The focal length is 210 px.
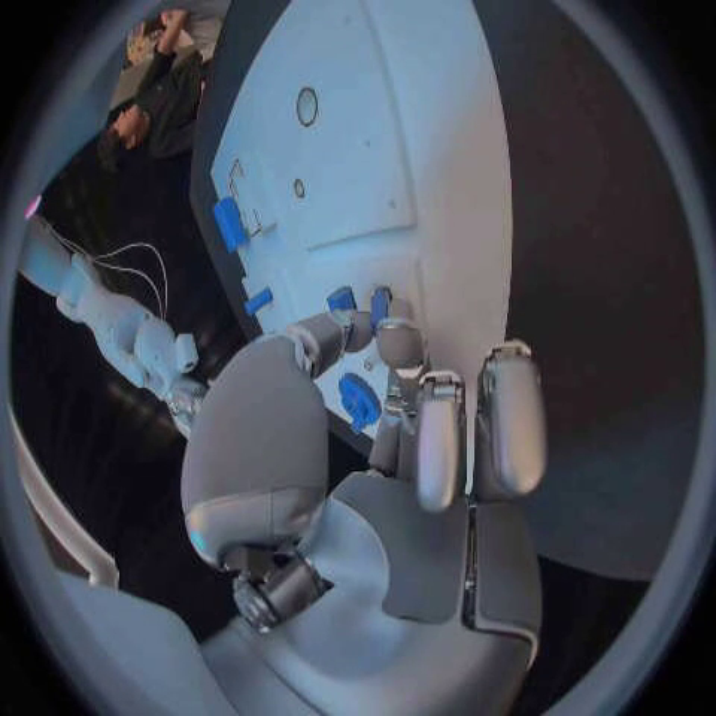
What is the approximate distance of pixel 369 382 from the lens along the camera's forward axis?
0.727ft

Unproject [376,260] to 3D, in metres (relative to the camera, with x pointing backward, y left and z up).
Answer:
(-0.128, -0.010, 0.051)

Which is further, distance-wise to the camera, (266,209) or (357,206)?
(266,209)

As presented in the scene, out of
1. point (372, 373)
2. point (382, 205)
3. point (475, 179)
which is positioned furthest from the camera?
point (372, 373)

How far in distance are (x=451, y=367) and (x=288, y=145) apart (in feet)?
0.592

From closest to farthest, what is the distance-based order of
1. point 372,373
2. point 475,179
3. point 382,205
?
1. point 475,179
2. point 382,205
3. point 372,373

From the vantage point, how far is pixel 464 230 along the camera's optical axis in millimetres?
88

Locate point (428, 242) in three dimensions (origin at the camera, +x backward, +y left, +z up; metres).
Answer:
(-0.103, -0.037, 0.051)

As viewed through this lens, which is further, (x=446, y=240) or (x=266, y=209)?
(x=266, y=209)

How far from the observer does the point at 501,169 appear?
0.205 feet

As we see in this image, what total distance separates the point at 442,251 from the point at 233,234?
25.7 cm

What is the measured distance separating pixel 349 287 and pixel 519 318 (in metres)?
0.118

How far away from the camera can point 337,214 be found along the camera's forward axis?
0.124 m

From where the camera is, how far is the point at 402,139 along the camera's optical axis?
3.16 inches

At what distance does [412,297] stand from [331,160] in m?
0.088

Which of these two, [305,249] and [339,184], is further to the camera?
[305,249]

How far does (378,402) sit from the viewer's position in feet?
0.723

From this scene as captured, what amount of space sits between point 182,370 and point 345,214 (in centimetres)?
35.1

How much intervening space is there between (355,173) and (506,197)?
0.269ft

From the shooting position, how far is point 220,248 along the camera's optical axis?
1.210ft

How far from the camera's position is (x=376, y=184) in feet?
0.322

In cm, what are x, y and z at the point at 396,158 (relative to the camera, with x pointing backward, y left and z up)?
(-8.5, -1.8, 8.2)

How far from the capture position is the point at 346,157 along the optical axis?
99 mm
